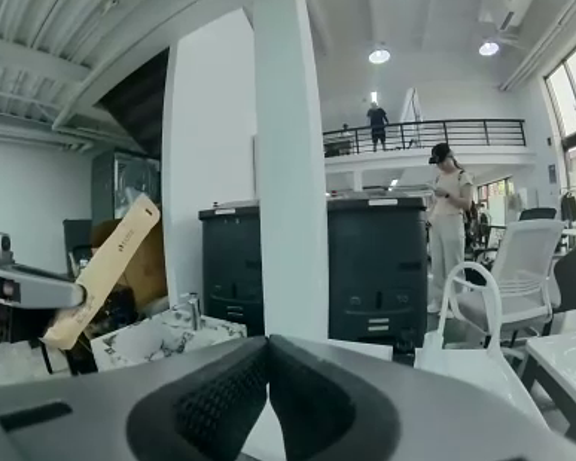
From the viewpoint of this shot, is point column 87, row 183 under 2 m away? No
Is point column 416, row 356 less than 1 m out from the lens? Yes
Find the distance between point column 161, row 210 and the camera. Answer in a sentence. The estimated depth of point column 161, row 210 from the camera is 1.37 m.
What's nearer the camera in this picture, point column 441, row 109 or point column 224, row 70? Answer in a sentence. Checking point column 441, row 109 against point column 224, row 70, the one with less depth is point column 224, row 70.
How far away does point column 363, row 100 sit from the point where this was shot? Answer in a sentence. The depth of point column 363, row 100 is 5.15 m.
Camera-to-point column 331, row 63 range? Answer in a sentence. Point column 331, row 63 is at a depth of 4.88 m.
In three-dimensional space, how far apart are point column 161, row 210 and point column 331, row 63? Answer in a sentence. In the real scene, point column 161, row 210 and point column 331, row 63 are separated by 5.73 m, point to point.
